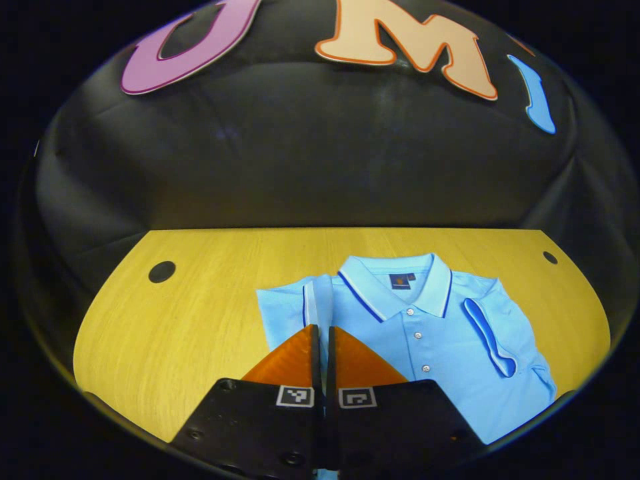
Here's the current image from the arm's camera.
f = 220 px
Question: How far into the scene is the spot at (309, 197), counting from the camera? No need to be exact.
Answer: 35 cm.

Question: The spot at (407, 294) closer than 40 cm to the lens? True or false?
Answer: True.

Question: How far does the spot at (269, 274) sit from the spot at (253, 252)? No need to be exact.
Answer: 7 cm.

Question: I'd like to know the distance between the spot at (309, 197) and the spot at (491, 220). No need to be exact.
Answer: 42 cm.

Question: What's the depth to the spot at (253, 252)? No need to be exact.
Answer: 34 cm.

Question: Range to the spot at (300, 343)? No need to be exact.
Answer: 11 cm.

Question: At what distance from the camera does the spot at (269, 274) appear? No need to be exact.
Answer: 30 cm.

